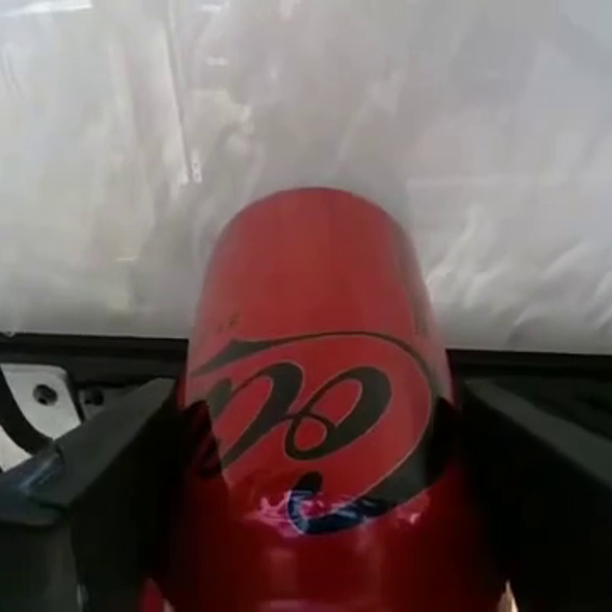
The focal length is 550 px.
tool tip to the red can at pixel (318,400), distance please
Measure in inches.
Roughly 0.9 inches

